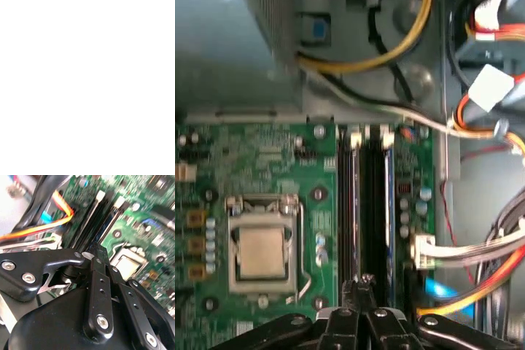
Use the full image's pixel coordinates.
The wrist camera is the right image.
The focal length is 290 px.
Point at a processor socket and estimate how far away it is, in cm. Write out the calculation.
Location: (262, 244)
Edge pixels: (260, 292), (262, 194)
Size in the image = sqrt((262 - 260)^2 + (292 - 194)^2) = 98 px
Real size ≈ 6.6 cm
Depth = focal length * real size / size in the image = 290 * 6.6 / 98 = 19.5 cm
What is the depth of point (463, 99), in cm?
17.2
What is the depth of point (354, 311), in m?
0.116
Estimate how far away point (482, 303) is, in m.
0.155
